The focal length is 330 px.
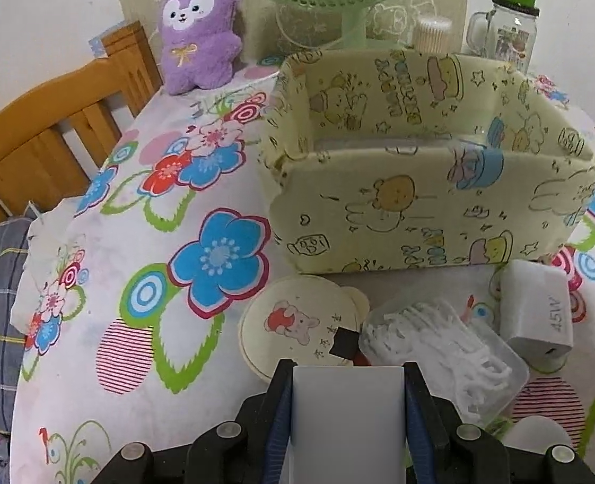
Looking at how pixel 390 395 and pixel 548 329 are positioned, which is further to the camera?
pixel 548 329

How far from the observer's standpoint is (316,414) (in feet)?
0.306

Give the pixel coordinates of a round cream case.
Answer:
(298, 327)

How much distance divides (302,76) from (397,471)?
0.858ft

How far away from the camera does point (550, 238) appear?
0.167 meters

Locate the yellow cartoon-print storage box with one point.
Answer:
(427,210)

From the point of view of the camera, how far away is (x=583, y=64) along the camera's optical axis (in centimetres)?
41.2

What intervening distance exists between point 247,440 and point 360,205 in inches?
4.61

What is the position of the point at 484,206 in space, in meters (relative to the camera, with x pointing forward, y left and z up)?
(0.150, -0.097, 0.021)

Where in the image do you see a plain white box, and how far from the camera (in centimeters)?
(348, 432), 8.8 centimeters

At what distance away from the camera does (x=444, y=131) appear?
0.269m

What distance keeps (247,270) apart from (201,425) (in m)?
0.110

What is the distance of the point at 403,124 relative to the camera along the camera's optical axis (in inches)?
10.62

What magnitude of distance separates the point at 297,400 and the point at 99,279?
0.238 meters

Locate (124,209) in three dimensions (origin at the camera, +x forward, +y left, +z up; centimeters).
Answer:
(30.7, 18.2, 3.9)

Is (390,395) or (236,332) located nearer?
(390,395)

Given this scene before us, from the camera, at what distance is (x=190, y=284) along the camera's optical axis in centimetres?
23.2

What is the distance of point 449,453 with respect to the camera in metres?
0.058

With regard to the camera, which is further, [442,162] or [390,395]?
[442,162]

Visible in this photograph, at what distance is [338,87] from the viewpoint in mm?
252
